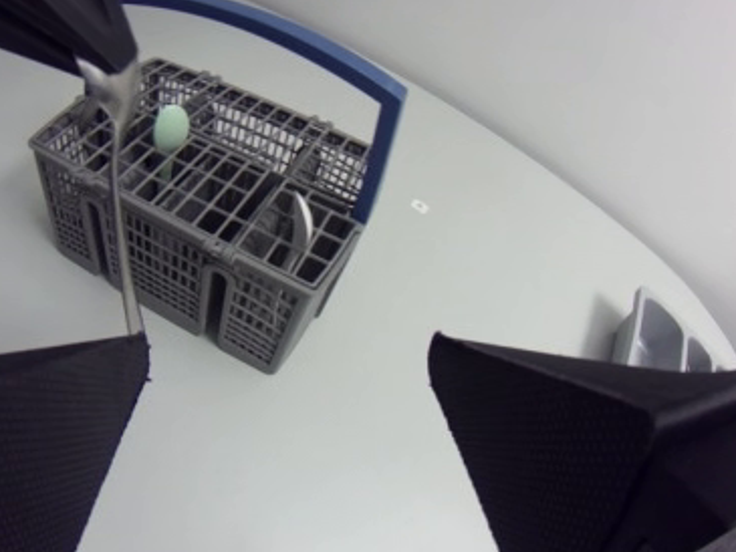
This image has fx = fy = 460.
is the surface at (x=434, y=103) further away than 300 mm from cam
Answer:
yes
How far does the camera sit from the surface at (x=412, y=25)? [mm]
Answer:
approx. 643 mm
Judging from the image, how far is the surface at (x=13, y=349) from the surface at (x=434, y=103)? [mm]
Answer:
approx. 638 mm
Checking: how far is the surface at (x=234, y=440) from the surface at (x=626, y=323)? [mm]
Answer:
approx. 424 mm
Determine whether the surface at (x=408, y=502) is positioned at a distance of less than 570 mm from the camera.
Answer:
yes
If I'm looking through this camera, how far away is the surface at (x=626, y=323)? [mm]
Answer:
approx. 464 mm
